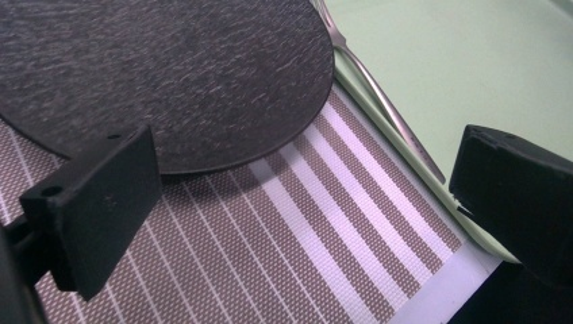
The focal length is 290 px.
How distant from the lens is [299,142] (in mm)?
195

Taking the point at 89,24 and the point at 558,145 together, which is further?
the point at 558,145

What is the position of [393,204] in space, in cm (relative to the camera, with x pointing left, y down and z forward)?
(-6.9, 2.7, 18.8)

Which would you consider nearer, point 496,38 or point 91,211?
point 91,211

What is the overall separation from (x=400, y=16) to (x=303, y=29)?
128 millimetres

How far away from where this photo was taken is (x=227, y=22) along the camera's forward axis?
8.44 inches

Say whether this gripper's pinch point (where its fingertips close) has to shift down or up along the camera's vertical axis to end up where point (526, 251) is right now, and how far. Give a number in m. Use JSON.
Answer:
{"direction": "down", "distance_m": 0.027}

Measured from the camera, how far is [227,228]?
0.520 feet

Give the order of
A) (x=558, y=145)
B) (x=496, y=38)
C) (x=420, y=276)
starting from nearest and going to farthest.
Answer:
(x=420, y=276) → (x=558, y=145) → (x=496, y=38)

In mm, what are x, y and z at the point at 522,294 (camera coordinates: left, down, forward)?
(-142, 80, 175)

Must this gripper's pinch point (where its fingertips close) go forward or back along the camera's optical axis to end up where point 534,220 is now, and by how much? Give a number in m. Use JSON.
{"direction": "back", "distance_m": 0.039}

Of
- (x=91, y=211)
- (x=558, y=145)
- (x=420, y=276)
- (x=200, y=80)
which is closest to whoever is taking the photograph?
(x=91, y=211)

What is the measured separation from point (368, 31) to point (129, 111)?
0.210 meters

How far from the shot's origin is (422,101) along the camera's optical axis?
0.775 ft

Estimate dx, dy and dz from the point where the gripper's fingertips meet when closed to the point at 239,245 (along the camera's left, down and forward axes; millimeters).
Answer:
(30, 49, 48)

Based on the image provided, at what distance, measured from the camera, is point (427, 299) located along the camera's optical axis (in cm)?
16.3

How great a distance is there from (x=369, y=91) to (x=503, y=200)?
168 millimetres

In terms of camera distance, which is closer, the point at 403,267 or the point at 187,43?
the point at 403,267

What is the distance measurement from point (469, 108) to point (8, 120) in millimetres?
308

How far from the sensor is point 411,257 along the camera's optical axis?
17.3 centimetres

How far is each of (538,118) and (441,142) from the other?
0.120 m

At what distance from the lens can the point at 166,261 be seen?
14.4cm

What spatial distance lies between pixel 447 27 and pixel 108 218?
341mm

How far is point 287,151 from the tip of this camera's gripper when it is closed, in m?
0.082

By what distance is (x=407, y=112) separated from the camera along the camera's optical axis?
22.7 centimetres

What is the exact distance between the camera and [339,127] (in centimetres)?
20.8

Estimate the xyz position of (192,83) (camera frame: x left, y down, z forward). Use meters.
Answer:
(0.060, -0.051, 0.187)
